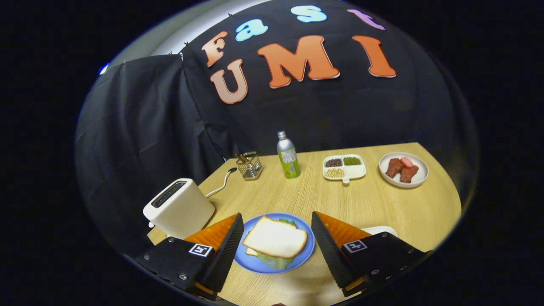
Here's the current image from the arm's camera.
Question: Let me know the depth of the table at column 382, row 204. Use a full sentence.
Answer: Seen from the camera, the table at column 382, row 204 lies at a depth of 0.276 m.

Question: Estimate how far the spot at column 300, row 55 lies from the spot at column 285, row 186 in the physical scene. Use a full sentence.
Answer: The distance of the spot at column 285, row 186 from the spot at column 300, row 55 is about 0.698 m.

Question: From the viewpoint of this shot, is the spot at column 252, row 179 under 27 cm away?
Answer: No.

